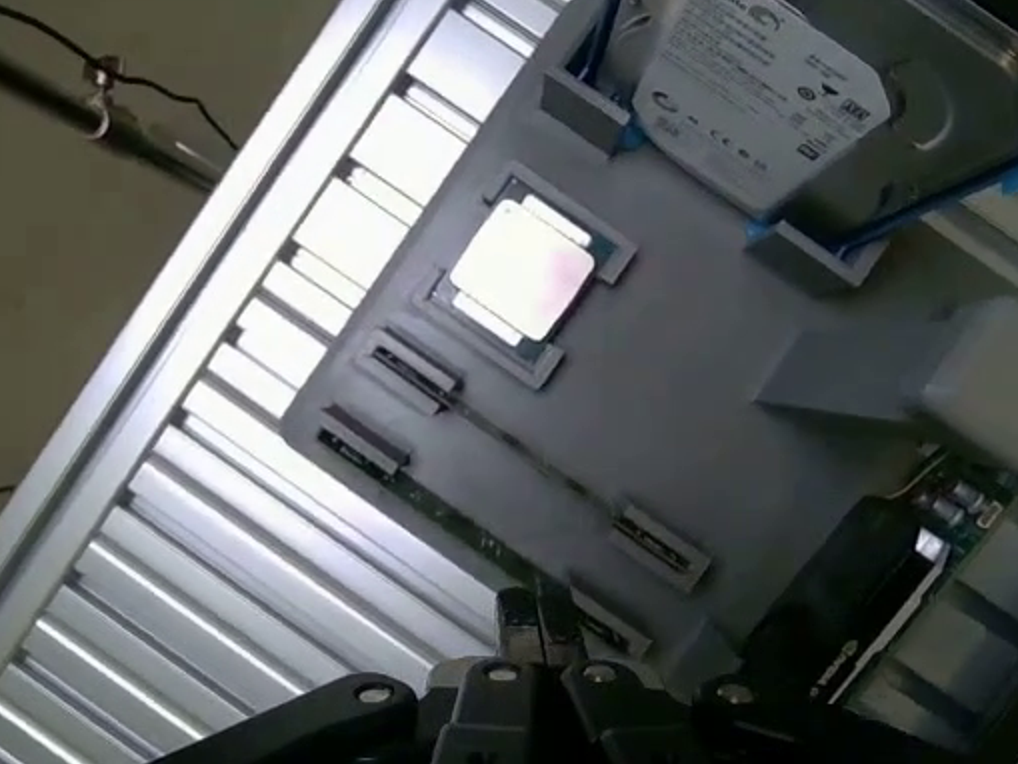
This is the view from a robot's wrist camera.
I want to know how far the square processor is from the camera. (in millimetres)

284

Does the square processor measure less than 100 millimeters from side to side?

Yep

